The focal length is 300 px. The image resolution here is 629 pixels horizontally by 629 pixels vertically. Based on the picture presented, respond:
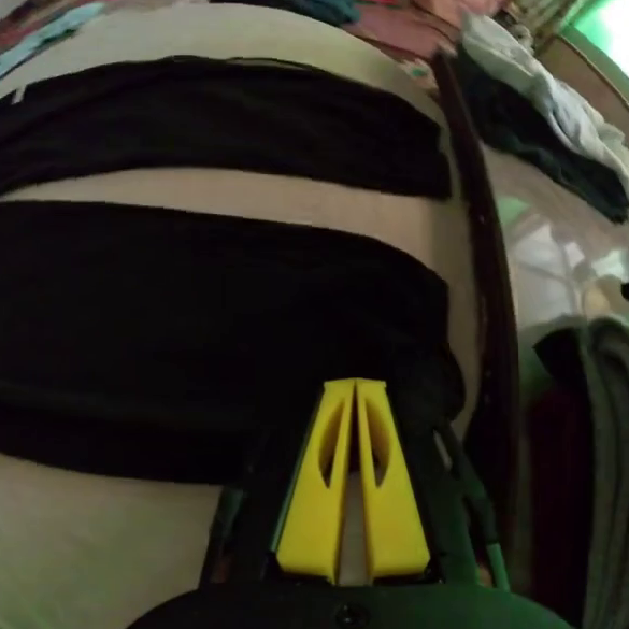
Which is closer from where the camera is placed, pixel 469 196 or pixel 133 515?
pixel 133 515

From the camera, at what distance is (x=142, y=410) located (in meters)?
0.211

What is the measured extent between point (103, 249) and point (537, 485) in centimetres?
45.7

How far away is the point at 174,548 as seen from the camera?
0.624 feet

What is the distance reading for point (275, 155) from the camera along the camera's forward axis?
32.4 centimetres

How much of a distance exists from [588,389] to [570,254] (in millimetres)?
241

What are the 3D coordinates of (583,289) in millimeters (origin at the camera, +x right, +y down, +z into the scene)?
(333, -53, 289)

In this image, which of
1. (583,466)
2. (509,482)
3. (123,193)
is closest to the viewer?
(583,466)

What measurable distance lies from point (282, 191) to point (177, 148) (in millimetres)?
138

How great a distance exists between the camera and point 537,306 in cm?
25.7

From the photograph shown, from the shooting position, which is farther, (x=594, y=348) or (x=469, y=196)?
(x=469, y=196)

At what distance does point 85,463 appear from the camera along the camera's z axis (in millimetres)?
194

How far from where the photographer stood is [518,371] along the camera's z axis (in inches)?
9.03

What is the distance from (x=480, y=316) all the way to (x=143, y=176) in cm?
39.4

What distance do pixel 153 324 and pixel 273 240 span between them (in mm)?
129

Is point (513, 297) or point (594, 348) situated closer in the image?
point (594, 348)

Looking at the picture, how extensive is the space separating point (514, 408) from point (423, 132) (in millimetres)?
380

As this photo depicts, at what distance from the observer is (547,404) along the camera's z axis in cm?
20.0

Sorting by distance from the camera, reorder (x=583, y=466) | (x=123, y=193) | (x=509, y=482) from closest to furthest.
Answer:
1. (x=583, y=466)
2. (x=509, y=482)
3. (x=123, y=193)

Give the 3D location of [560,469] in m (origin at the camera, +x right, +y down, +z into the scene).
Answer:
(0.206, 0.118, 0.173)

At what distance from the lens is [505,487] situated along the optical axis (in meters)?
0.203

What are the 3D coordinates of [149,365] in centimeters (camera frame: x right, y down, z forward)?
(-13.6, 3.5, 22.8)

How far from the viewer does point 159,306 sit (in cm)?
24.4
